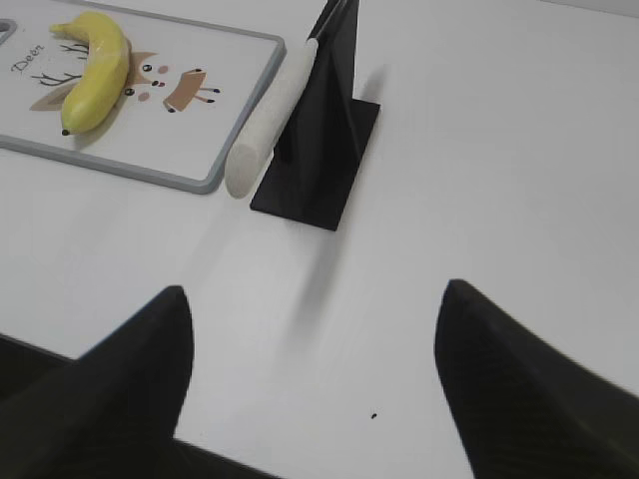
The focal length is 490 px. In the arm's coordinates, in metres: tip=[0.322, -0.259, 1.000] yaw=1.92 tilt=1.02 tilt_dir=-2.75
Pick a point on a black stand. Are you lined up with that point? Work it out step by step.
Black stand: pixel (315, 170)
Going straight down, the gripper lands at: (338, 463)
Gap right in the image ≈ -0.008 m
Gap up in the image ≈ 0.214 m
Image right, in the arm's axes = (cos(yaw), sin(yaw)) = (cos(1.92), sin(1.92)) = (-0.342, 0.940)
Image up, in the arm's axes = (-sin(yaw), cos(yaw)) = (-0.940, -0.342)
Move = gap right * image right + gap up * image up = -0.008 * (-0.342, 0.940) + 0.214 * (-0.940, -0.342) = (-0.198, -0.081) m
Target = tip + move = (0.322, -0.259) + (-0.198, -0.081) = (0.124, -0.340) m
Distance to move = sqrt((-0.198)^2 + (-0.081)^2) = 0.214 m
Lined up (within 0.02 m)? 0.214 >= 0.02, so no
